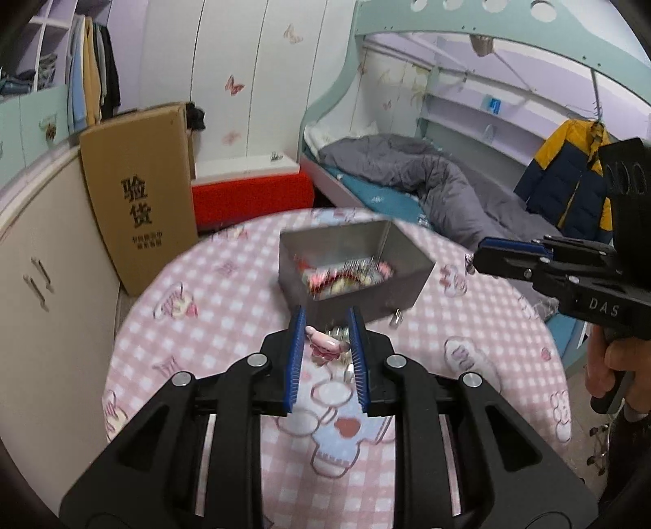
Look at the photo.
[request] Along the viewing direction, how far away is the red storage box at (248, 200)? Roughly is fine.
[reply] 138 centimeters
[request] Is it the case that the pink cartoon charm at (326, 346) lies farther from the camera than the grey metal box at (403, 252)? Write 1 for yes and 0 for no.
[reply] 0
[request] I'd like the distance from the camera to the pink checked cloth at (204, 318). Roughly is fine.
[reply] 23 centimeters
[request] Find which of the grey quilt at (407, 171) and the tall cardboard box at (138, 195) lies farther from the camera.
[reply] The grey quilt
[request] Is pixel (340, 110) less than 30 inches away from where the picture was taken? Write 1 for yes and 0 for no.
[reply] 0
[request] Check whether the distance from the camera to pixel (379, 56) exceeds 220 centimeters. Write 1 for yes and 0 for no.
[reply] 0
